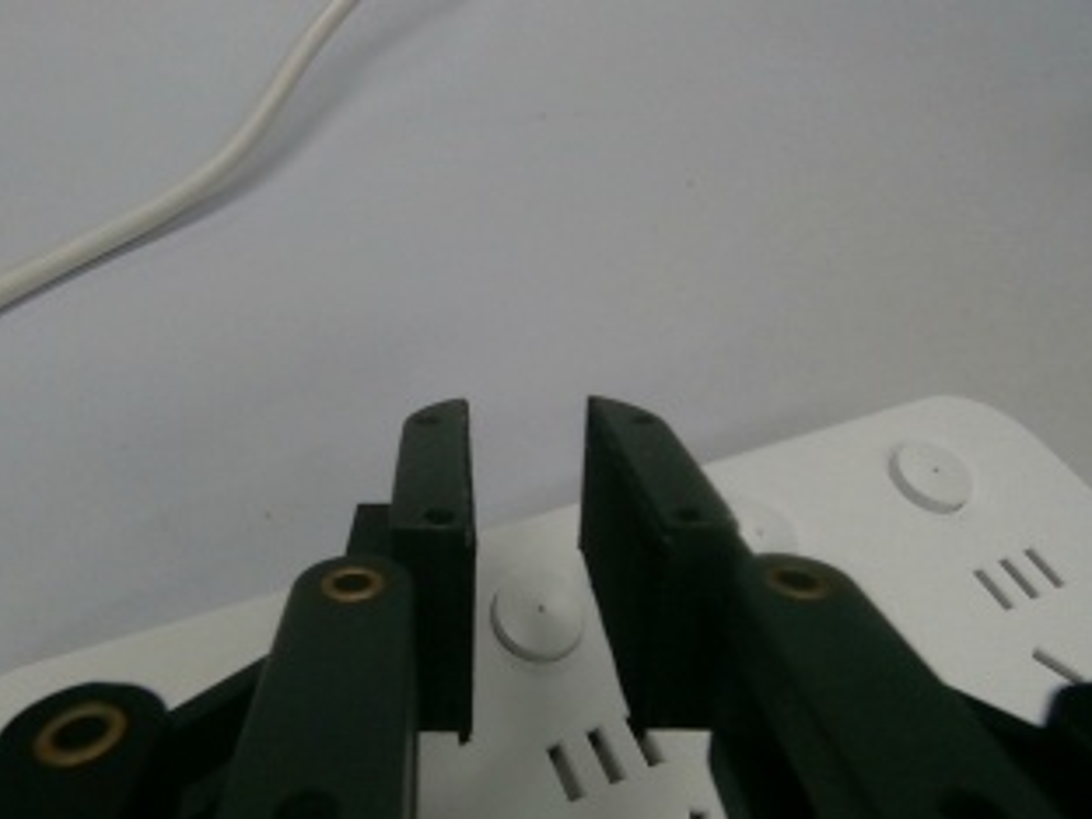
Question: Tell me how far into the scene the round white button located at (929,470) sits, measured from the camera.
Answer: It's 14.2 cm away.

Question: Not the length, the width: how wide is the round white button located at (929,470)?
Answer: Close to 1.4 cm.

